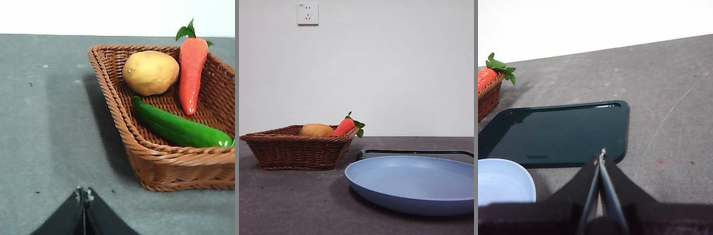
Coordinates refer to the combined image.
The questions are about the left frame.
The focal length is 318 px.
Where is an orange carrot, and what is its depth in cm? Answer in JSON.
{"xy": [191, 73], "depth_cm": 45.2}
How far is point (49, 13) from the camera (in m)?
0.71
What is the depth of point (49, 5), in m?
0.70
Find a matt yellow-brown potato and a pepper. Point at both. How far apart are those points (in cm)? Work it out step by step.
Matt yellow-brown potato: at (151, 71), depth ≈ 43.7 cm
Pepper: at (179, 126), depth ≈ 35.2 cm
Difference in the image plane ≈ 7.8 cm
Depth difference = 43.7 − 35.2 = 8.5 cm
Distance = √(difference in the image plane² + depth difference²) = √(7.8² + 8.5²) = 11.5 cm
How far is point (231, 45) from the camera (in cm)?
76.1
